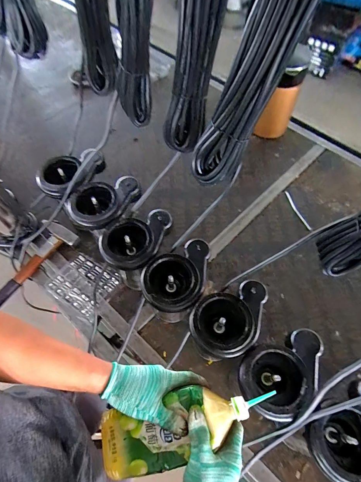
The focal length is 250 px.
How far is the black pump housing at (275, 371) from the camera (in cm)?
44.5
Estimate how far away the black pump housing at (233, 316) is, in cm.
47.7
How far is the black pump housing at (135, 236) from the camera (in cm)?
55.5
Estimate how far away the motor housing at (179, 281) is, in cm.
51.9
